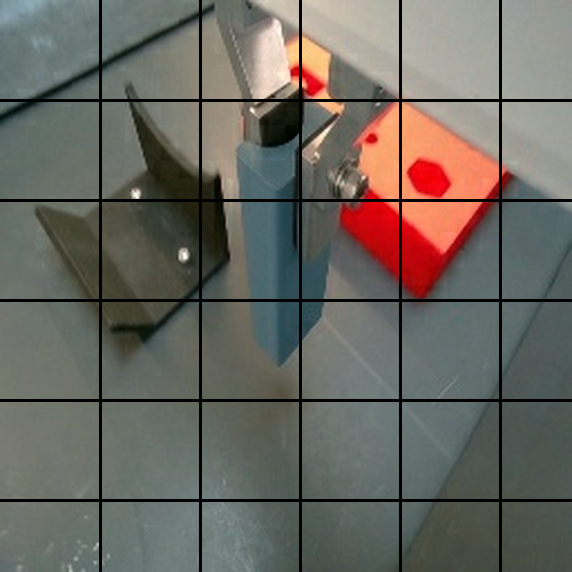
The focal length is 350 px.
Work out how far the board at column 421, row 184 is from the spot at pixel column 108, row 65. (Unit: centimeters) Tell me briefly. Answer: I'd say 39.2 centimeters.
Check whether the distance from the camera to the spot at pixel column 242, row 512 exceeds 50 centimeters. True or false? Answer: False.
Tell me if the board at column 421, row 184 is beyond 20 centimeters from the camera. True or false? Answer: True.
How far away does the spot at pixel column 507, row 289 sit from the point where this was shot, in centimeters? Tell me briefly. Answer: Roughly 30.1 centimeters.
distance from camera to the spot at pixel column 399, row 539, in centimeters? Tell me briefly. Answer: Its depth is about 21.8 centimeters.
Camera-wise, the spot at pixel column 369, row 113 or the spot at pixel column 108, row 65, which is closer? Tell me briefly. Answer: The spot at pixel column 369, row 113.
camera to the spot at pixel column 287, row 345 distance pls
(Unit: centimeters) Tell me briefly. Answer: 20.1 centimeters or so.
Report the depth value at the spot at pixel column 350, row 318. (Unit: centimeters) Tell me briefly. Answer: Roughly 28.6 centimeters from the viewpoint.
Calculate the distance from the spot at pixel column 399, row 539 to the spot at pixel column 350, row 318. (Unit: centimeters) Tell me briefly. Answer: The distance is about 12.2 centimeters.
